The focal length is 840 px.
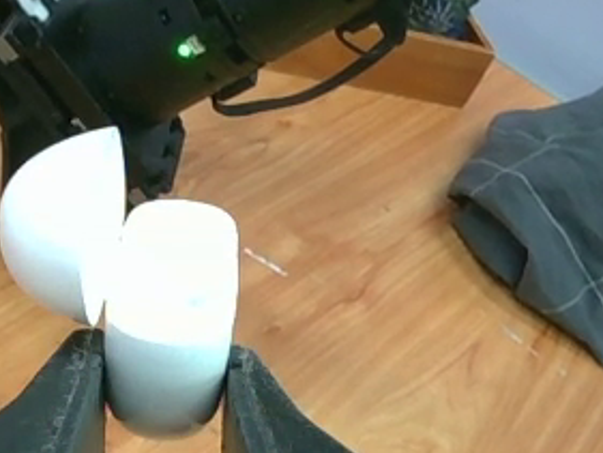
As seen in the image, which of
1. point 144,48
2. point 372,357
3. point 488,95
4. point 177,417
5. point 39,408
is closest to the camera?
point 39,408

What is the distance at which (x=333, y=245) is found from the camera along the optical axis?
48.3cm

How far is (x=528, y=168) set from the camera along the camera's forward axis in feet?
1.673

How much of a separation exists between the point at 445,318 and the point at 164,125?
0.207 metres

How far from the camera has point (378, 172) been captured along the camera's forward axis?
0.555 m

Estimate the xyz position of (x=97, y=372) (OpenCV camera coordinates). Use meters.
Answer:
(-0.031, 0.022, 0.123)

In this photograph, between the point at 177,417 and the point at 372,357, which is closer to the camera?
the point at 177,417

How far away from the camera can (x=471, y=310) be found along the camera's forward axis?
0.485 m

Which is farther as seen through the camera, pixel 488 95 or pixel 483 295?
pixel 488 95

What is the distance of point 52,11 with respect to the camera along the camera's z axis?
0.300 metres

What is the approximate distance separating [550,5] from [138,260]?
73.0 centimetres

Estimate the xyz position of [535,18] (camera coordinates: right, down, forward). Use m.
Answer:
(0.206, -0.186, 0.799)

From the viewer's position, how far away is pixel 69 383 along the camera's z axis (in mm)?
115

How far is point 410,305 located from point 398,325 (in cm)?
1.9

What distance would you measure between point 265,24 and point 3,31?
9.3 cm

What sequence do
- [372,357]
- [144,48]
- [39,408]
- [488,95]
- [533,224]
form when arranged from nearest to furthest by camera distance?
[39,408] → [144,48] → [372,357] → [533,224] → [488,95]

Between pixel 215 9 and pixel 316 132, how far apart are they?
272mm

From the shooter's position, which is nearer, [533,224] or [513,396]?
[513,396]

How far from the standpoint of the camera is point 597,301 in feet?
1.622

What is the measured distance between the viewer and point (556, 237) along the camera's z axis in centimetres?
49.4

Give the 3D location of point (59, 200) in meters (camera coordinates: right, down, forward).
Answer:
(-0.036, -0.004, 0.122)

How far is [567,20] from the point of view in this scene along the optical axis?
78.4 centimetres
